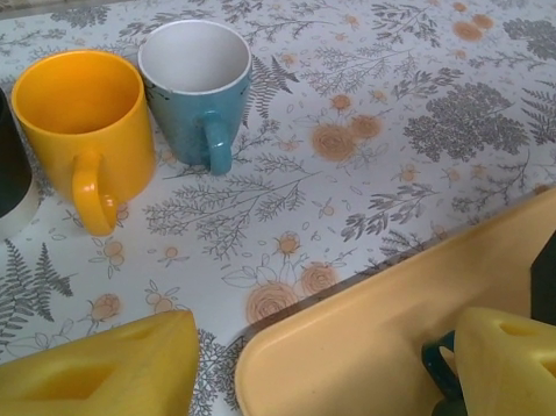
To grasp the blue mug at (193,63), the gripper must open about 7.3 cm.
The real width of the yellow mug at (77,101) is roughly 7.7 cm.
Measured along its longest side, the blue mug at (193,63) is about 10.8 cm.
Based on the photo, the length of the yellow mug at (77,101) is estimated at 11.6 cm.
